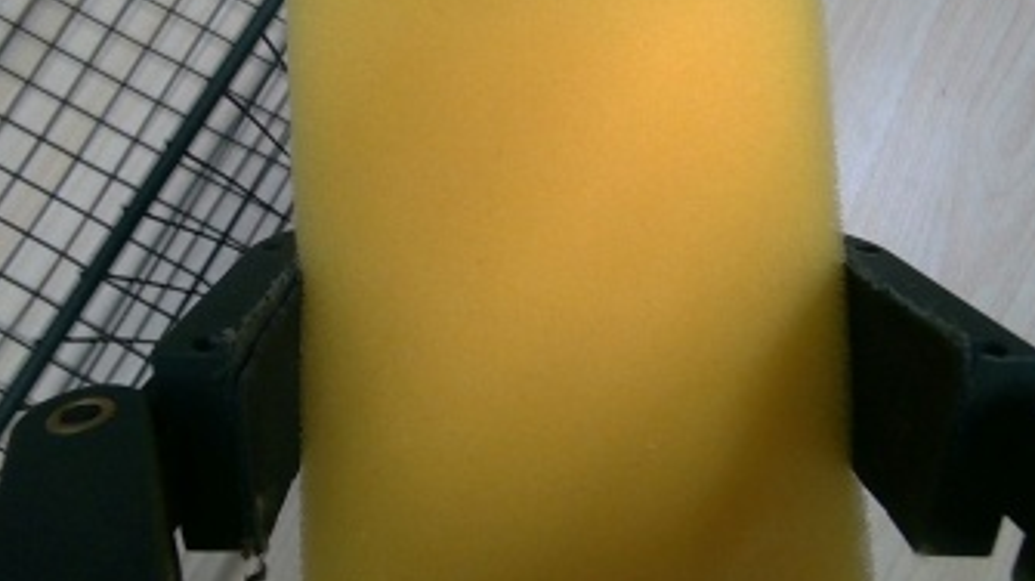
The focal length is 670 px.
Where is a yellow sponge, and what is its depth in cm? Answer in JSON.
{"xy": [563, 254], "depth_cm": 7.9}
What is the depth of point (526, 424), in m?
0.078
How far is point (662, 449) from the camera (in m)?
0.078
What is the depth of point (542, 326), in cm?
7.9
